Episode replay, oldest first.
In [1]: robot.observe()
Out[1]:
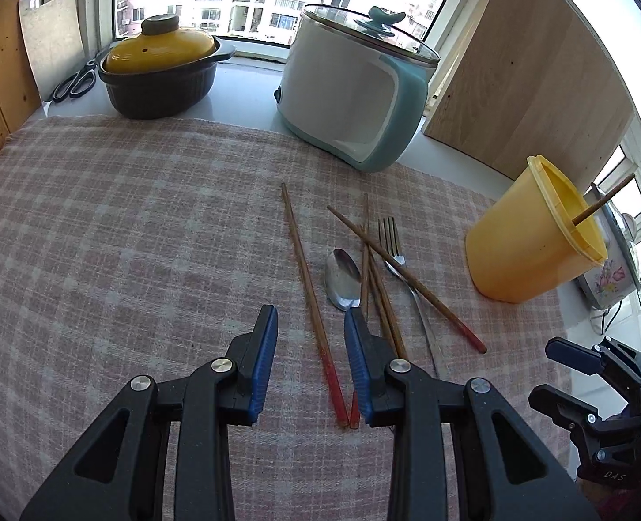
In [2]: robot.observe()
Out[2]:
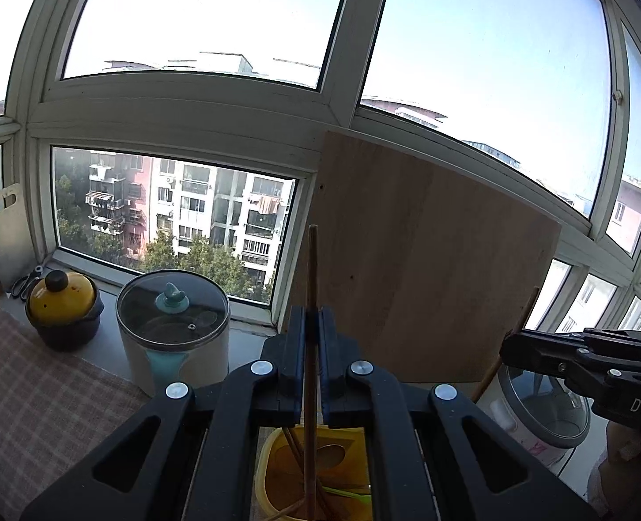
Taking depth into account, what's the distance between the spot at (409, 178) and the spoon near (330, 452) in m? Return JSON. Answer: {"estimate_m": 0.373}
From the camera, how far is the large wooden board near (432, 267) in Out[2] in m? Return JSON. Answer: {"estimate_m": 0.431}
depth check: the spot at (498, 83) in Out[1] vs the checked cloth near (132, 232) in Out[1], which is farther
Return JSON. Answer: {"estimate": "spot at (498, 83) in Out[1]"}
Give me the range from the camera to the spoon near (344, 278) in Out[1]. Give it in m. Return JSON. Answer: {"estimate_m": 0.223}
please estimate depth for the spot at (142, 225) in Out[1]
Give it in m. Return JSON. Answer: {"estimate_m": 0.197}
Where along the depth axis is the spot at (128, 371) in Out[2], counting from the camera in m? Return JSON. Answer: {"estimate_m": 0.347}
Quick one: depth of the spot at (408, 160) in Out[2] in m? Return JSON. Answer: {"estimate_m": 0.375}
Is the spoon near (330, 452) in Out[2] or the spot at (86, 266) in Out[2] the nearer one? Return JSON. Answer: {"estimate": "spoon near (330, 452) in Out[2]"}
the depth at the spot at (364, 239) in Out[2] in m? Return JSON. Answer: {"estimate_m": 0.409}
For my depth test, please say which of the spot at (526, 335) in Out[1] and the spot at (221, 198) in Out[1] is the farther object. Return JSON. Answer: {"estimate": "spot at (526, 335) in Out[1]"}
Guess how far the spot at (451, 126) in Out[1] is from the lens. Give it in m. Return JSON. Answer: {"estimate_m": 0.393}
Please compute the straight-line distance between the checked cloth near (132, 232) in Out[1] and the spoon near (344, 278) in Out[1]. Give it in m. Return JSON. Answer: {"estimate_m": 0.186}
